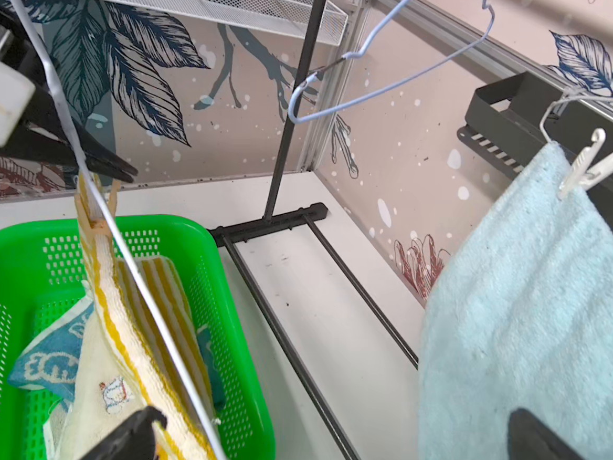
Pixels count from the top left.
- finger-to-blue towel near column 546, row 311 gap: 29.7 cm.
